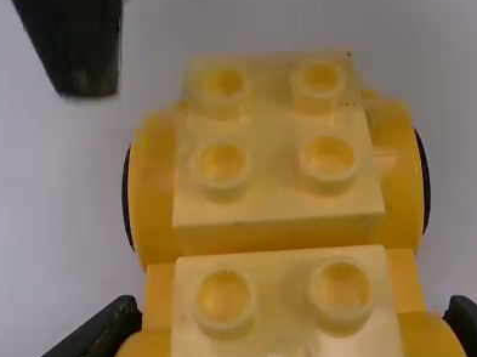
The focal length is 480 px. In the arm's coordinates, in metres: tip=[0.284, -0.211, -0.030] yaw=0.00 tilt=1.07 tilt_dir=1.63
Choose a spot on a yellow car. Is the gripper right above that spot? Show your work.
Yellow car: pixel (280, 208)
Going straight down, the gripper lands at: (288, 324)
Gap right in the picture ≈ 0.002 m
Gap up in the picture ≈ 0.010 m
Picture right, in the arm's axes = (cos(yaw), sin(yaw)) = (cos(0.00), sin(0.00)) = (1.000, 0.000)
Picture up, in the arm's axes = (-sin(yaw), cos(yaw)) = (0.000, 1.000)
Move = gap right * picture right + gap up * picture up = 0.002 * (1.000, 0.000) + 0.010 * (0.000, 1.000) = (0.002, 0.010) m
New position = tip + move = (0.284, -0.211) + (0.002, 0.010) = (0.286, -0.201) m
Length of the move = sqrt(0.002^2 + 0.010^2) = 0.010 m
Lined up (within 0.02 m)? 0.010 < 0.02, so yes
